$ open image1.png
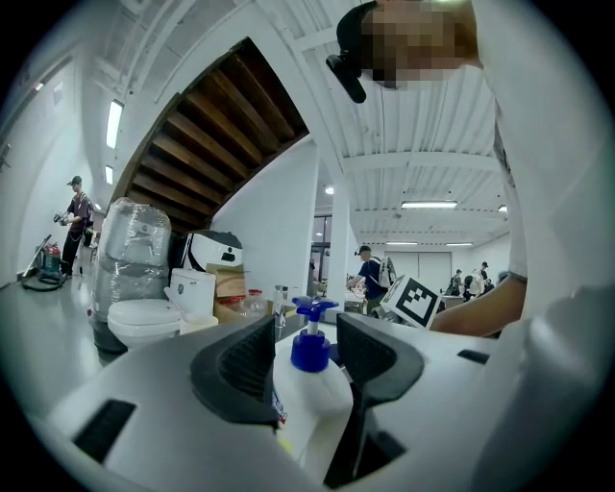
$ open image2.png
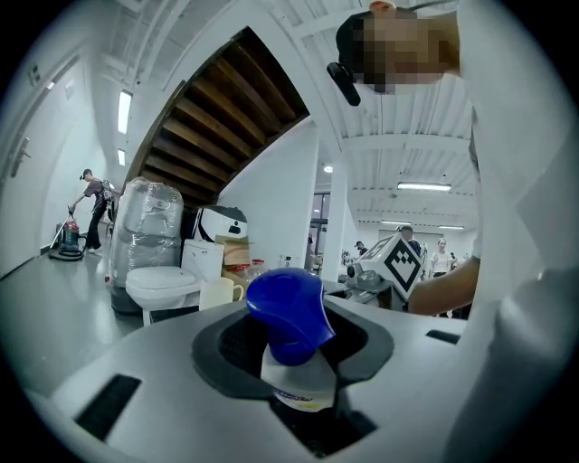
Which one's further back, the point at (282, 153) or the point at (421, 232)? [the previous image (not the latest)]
the point at (421, 232)

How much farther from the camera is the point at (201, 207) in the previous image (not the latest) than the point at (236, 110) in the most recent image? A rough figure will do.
0.6 meters

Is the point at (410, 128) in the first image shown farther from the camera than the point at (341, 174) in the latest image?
no

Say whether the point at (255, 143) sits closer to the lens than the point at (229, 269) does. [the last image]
no

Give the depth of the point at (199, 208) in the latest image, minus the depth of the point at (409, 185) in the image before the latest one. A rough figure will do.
-1.0 meters

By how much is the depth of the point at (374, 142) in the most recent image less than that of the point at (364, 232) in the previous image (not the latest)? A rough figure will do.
3.4 meters

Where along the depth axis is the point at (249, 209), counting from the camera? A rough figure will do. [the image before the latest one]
1.8 meters

